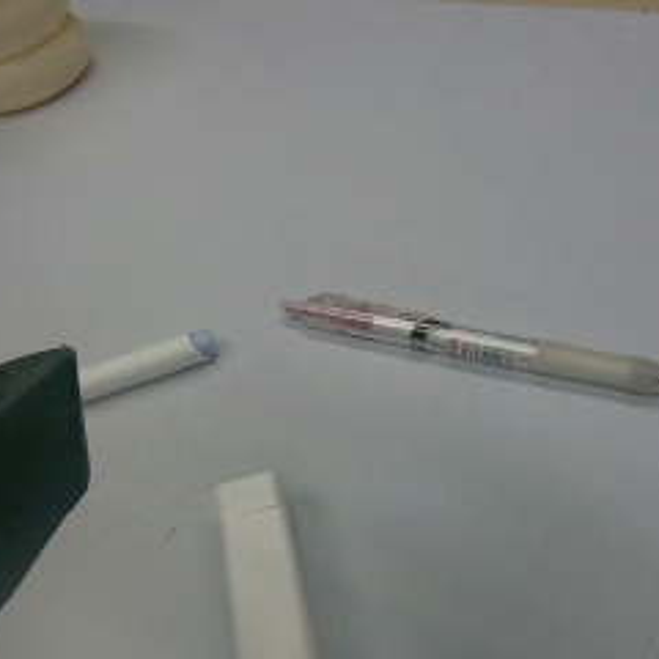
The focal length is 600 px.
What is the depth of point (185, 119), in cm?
34.9
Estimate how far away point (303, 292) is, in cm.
24.6
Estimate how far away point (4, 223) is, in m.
0.307
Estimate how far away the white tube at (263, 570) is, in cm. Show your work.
True size ≈ 1.7 cm
Endpoints: (229, 578), (294, 564)
Size in the image = √((294 - 229)² + (578 - 564)²) = 66 px
Depth = focal length × true size / size in the image = 600 × 1.7 / 66 = 15.5 cm
